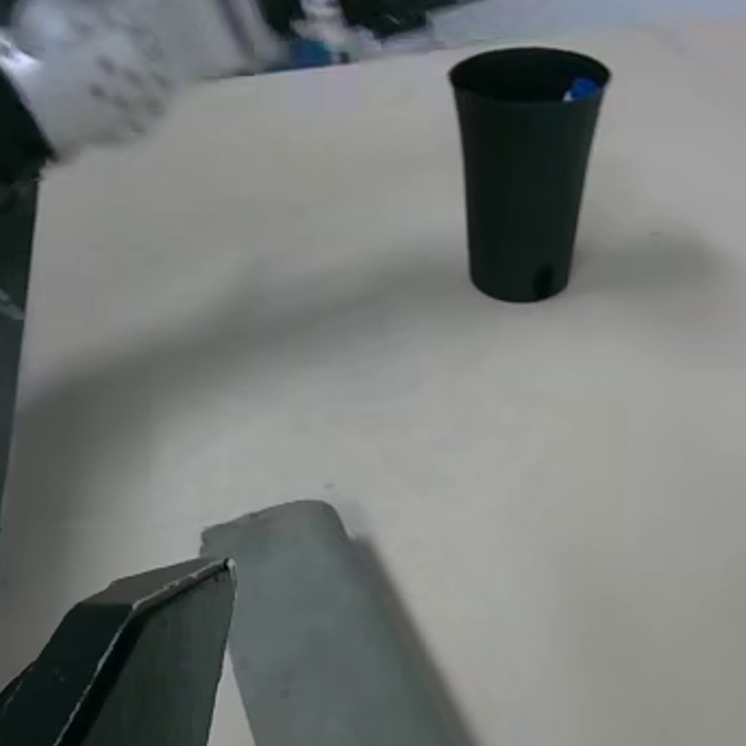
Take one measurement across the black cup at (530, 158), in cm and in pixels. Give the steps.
True size ≈ 12.9 cm
Endpoints: (530, 48), (530, 301)
Size in the image = 301 − 48 = 253 px
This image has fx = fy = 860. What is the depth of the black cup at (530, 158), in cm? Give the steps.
Depth = focal length × true size / size in the image = 860 × 12.9 / 253 = 43.8 cm
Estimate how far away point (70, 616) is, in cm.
7.8
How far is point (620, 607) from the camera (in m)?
0.298
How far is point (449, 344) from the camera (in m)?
0.411
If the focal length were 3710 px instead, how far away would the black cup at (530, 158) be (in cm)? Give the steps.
Depth = focal length × true size / size in the image = 3710 × 12.9 / 253 = 189.2 cm
